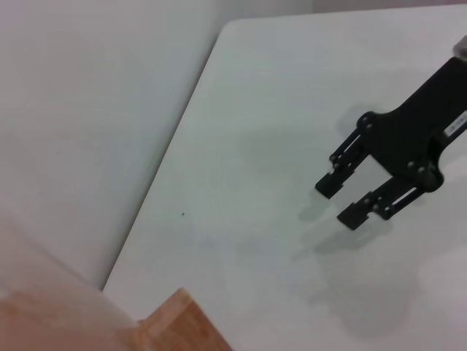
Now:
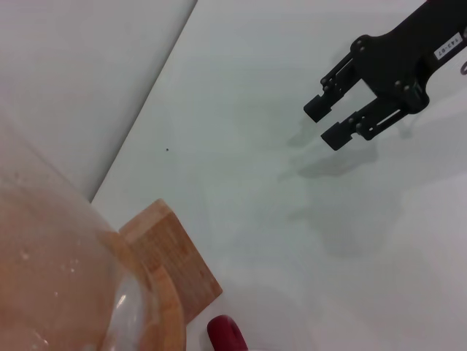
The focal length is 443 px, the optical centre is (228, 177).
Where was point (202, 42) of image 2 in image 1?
[214, 106]
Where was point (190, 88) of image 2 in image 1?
[204, 152]
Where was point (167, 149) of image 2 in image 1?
[182, 213]
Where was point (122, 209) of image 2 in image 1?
[140, 278]
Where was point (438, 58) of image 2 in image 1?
[449, 135]
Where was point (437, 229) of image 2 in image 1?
[457, 299]
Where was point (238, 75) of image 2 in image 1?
[251, 139]
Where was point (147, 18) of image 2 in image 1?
[161, 87]
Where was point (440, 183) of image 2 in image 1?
[457, 249]
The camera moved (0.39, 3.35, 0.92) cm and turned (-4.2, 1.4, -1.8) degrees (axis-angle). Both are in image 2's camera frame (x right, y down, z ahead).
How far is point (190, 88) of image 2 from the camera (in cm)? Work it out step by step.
Match in image 1: (204, 152)
Lens distortion: small
Corrected for the turn = (204, 152) rotated by (4.2, -1.4, 1.8) degrees = (194, 118)
Shift in y = 118 - 88 = 30 px
Pixels from centre = 118 - 177 = -59 px
Depth = (focal length * move down - pixels from centre * move ahead) / shift = (443 * 3.35 - (-59) * 0.92) / 30 = (1484.05 - (-54.28)) / 30 = 1538.33 / 30 = 51.3 cm
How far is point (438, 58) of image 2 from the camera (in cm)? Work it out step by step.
Match in image 1: (449, 135)
Lens distortion: small
Corrected for the turn = (449, 135) rotated by (4.2, -1.4, 1.8) degrees = (439, 109)
Shift in y = 109 - 58 = 51 px
Pixels from centre = 109 - 177 = -68 px
Depth = (focal length * move down - pixels from centre * move ahead) / shift = (443 * 3.35 - (-68) * 0.92) / 51 = (1484.05 - (-62.56)) / 51 = 1546.61 / 51 = 30.3 cm
